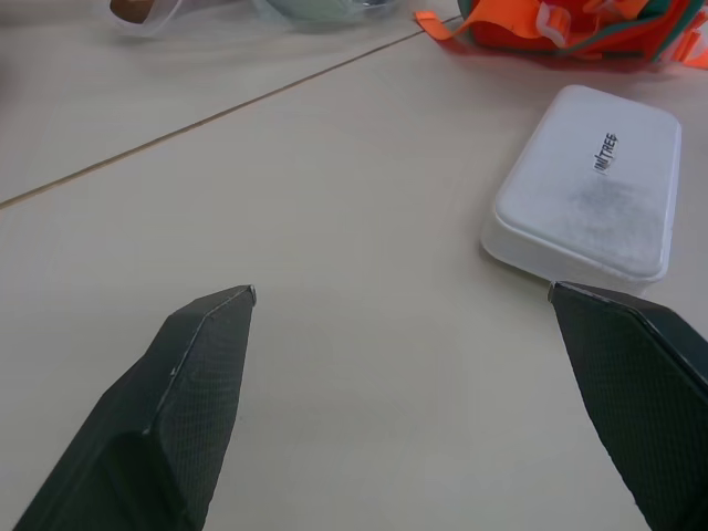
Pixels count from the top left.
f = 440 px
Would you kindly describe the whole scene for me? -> Two dark gripper fingers are held open over a pale tabletop that has a thin seam running across it. A white rounded case with dark lettering and a grey smudge rests on the right, and an orange-red item with green edging is partly visible behind it. Some clear, see-through items are cut off at the top edge.
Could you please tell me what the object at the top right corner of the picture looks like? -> It is a bright orange-red item with dark green edging and orange straps, only partly in view.
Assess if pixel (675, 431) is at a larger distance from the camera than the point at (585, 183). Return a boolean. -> False
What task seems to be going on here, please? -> Possibly getting ready to pick something up
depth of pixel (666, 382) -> Roughly 6.4 cm.
